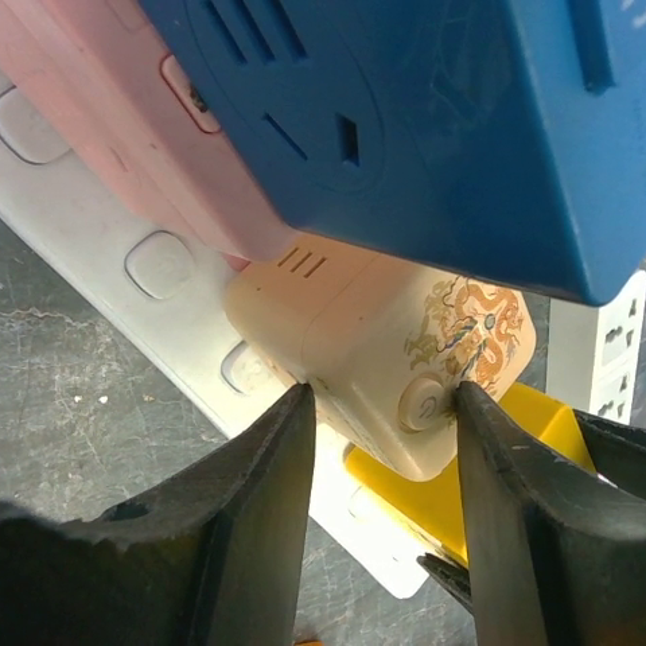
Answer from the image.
After a quarter turn clockwise of the image, which of the cream plug seen at (376, 330) or the white strip seen at (67, 214) lies closer to the right edge?
Answer:
The white strip
If the robot clears objects from left to right in the image, which does it pick first, the cream plug seen at (376, 330) or the white strip seen at (67, 214)?
Answer:
The white strip
Which edge of the white strip seen at (67, 214), right or left as the camera sees it, should a person grab to hold it at the end nearest the gripper?
Answer:
Right
